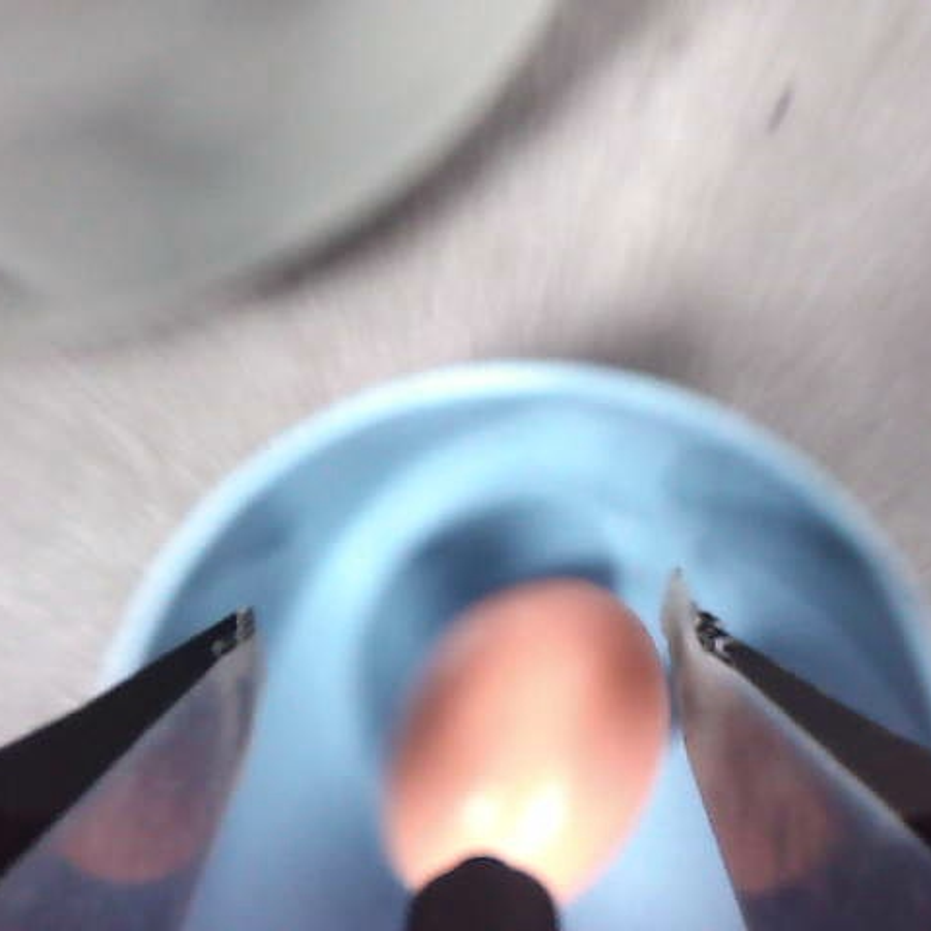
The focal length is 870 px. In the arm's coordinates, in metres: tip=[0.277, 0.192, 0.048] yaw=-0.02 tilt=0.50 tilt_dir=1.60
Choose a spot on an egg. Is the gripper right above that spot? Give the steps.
Egg: at (532, 728)
Spot straight below the gripper: (469, 629)
Offset right in the image ~ 0.009 m
Offset up in the image ~ -0.015 m
Image right, in the arm's axes = (cos(yaw), sin(yaw)) = (cos(-0.02), sin(-0.02)) = (1.000, -0.020)
Image up, in the arm's axes = (-sin(yaw), cos(yaw)) = (0.020, 1.000)
Move = offset right * image right + offset up * image up = 0.009 * (1.000, -0.020) + (-0.015) * (0.020, 1.000) = (0.009, -0.015) m
New position = tip + move = (0.277, 0.192) + (0.009, -0.015) = (0.286, 0.177) m
Length of the move = sqrt(0.009**2 + (-0.015)**2) = 0.017 m
Lined up (within 0.02 m)? 0.017 < 0.02, so yes
